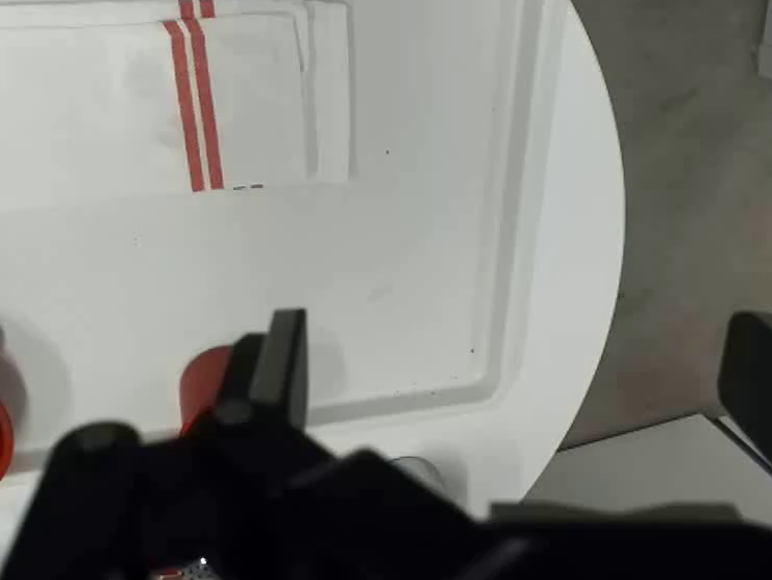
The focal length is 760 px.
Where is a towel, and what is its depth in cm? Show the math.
Pixel: (17, 107)
Edge pixels: (79, 2), (88, 202)
Apparent size = sqrt((88 - 79)^2 + (202 - 2)^2) = 200 px
Physical size: about 14.0 cm
Depth = focal length * physical size / apparent size = 760 * 14.0 / 200 = 53.2 cm
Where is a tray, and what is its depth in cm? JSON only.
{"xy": [119, 285], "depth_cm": 59.3}
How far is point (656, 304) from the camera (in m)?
1.834
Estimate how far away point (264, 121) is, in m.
0.572
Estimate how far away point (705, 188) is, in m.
1.728
